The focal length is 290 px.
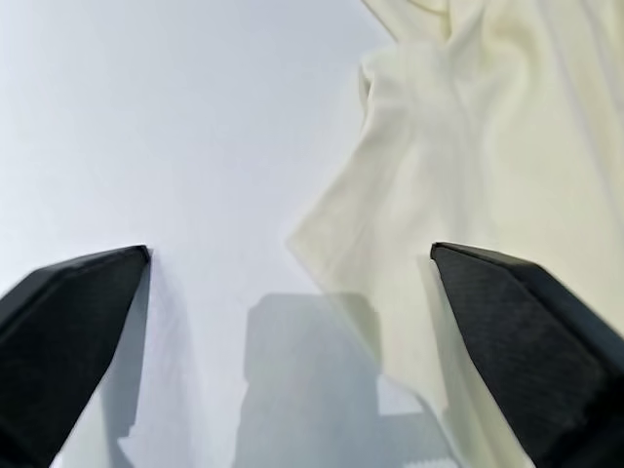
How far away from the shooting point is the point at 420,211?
124mm

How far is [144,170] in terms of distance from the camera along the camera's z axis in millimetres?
108

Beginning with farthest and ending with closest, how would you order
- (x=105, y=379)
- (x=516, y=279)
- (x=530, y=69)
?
(x=530, y=69), (x=105, y=379), (x=516, y=279)

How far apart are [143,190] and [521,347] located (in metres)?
0.120

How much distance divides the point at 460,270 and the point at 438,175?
6.4cm

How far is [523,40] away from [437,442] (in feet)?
0.728

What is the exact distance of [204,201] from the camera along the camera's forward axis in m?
0.108

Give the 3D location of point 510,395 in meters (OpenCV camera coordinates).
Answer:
(0.042, 0.031, 0.063)

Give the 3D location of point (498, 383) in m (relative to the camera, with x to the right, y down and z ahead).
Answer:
(0.042, 0.030, 0.066)

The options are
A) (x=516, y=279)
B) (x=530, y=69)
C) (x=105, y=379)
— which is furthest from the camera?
(x=530, y=69)

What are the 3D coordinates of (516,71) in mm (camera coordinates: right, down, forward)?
(118, -102, 169)

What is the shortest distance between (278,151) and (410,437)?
0.114m

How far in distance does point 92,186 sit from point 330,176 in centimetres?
8.6

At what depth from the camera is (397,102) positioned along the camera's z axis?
0.141 m

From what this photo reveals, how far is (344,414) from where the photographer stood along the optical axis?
0.094 m

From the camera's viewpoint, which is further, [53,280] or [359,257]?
[359,257]

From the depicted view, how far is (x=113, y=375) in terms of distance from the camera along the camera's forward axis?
87 millimetres

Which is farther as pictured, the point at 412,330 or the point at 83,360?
the point at 412,330

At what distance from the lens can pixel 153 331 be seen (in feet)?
0.303

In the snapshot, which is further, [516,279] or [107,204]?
[107,204]

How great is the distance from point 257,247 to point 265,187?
0.96 inches

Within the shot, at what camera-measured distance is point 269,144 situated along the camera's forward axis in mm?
121

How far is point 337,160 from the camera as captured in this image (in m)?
0.125
